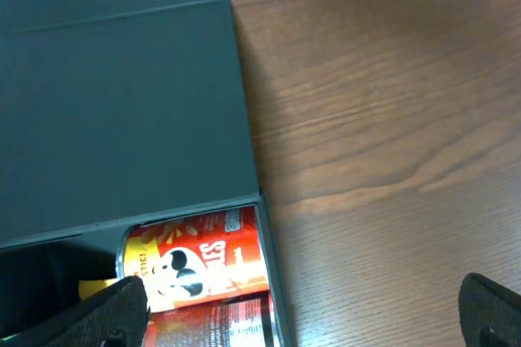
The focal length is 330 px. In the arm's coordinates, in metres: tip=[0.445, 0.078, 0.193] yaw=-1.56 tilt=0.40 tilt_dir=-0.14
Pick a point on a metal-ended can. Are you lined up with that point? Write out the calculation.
Metal-ended can: at (193, 255)
Spot straight below the gripper: (283, 210)
Offset right in the image ≈ -0.062 m
Offset up in the image ≈ -0.023 m
Image right, in the arm's axes = (cos(yaw), sin(yaw)) = (cos(-1.56), sin(-1.56)) = (0.011, -1.000)
Image up, in the arm's axes = (-sin(yaw), cos(yaw)) = (1.000, 0.011)
Move = offset right · image right + offset up · image up = -0.062 · (0.011, -1.000) + (-0.023) · (1.000, 0.011) = (-0.024, 0.062) m
New position = tip + move = (0.445, 0.078) + (-0.024, 0.062) = (0.421, 0.140) m
Length of the move = √((-0.024)² + 0.062²) = 0.066 m
Lined up (within 0.02 m)? 0.066 ≥ 0.02, so no
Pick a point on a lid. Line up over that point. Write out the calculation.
Lid: at (115, 135)
Spot straight below the gripper: (283, 210)
Offset right in the image ≈ -0.120 m
Offset up in the image ≈ 0.059 m
Image right, in the arm's axes = (cos(yaw), sin(yaw)) = (cos(-1.56), sin(-1.56)) = (0.011, -1.000)
Image up, in the arm's axes = (-sin(yaw), cos(yaw)) = (1.000, 0.011)
Move = offset right · image right + offset up · image up = -0.120 · (0.011, -1.000) + 0.059 · (1.000, 0.011) = (0.058, 0.121) m
New position = tip + move = (0.445, 0.078) + (0.058, 0.121) = (0.503, 0.199) m
Length of the move = √(0.058² + 0.121²) = 0.134 m
Lined up before the move (within 0.02 m)? 0.134 ≥ 0.02, so no
